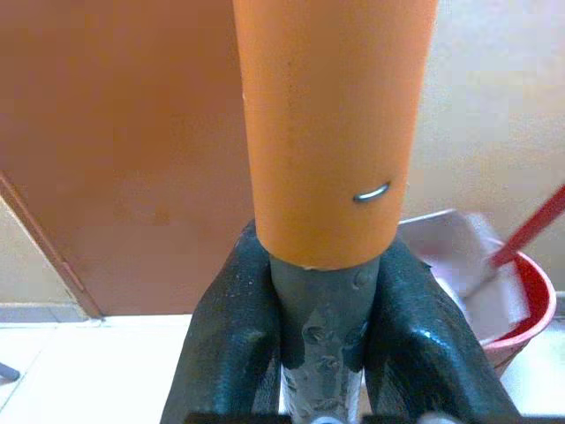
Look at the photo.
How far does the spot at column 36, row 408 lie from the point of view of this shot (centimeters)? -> About 89.5 centimeters.
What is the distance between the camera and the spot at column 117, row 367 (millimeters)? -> About 954 millimeters.
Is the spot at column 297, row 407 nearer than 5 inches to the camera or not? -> Yes.
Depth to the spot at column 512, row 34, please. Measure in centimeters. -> About 54.3 centimeters.
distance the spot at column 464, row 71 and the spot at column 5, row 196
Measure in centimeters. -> About 99.8 centimeters.
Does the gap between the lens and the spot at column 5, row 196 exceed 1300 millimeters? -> No.
